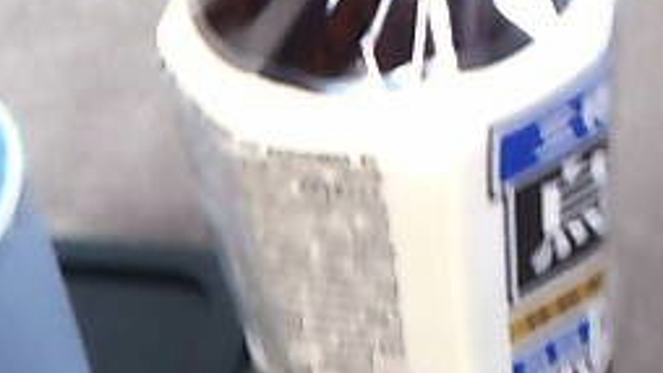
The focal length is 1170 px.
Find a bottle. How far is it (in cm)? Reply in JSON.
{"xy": [413, 189], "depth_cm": 14.5}
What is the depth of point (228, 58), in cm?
14.0
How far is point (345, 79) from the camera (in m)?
0.14
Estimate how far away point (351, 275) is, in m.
0.15
